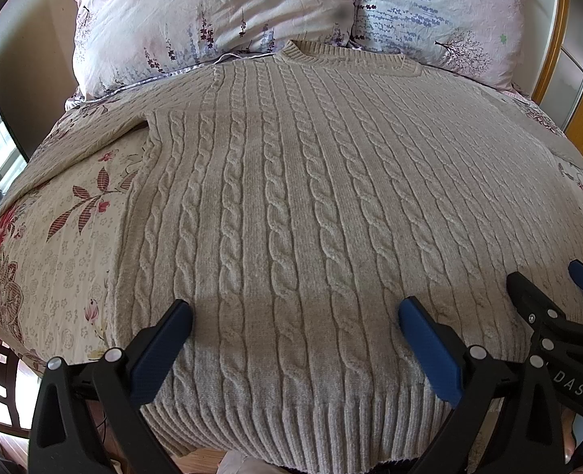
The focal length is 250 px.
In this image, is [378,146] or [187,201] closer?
[187,201]

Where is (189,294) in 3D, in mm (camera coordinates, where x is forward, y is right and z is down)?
(109, -49, 27)

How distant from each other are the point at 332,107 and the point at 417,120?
0.275ft

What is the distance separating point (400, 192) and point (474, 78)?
470 mm

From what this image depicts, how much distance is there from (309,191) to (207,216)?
6.1cm

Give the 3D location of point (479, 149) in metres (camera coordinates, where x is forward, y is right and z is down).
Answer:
(0.172, 0.177, -0.082)

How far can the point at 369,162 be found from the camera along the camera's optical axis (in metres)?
0.156

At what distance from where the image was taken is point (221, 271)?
0.115 metres

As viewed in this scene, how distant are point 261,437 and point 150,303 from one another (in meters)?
0.081

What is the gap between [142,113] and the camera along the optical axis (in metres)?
0.186

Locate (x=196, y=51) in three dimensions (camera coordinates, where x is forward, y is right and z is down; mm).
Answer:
(281, -148, -284)

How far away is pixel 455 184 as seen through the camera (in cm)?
14.6

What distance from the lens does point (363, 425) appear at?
0.077 m

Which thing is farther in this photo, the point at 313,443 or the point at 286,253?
the point at 286,253

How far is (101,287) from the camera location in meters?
0.118

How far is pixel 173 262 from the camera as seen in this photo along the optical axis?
117 millimetres

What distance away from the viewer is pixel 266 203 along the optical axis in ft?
0.452

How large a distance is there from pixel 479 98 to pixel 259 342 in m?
0.428

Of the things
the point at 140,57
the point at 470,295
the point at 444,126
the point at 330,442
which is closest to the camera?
the point at 330,442

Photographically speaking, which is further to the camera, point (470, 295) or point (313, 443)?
point (470, 295)

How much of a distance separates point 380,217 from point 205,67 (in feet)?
1.065

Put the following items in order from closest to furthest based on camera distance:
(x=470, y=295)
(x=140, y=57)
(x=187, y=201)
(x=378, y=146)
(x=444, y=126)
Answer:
(x=470, y=295) < (x=187, y=201) < (x=378, y=146) < (x=444, y=126) < (x=140, y=57)

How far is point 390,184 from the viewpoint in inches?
5.67
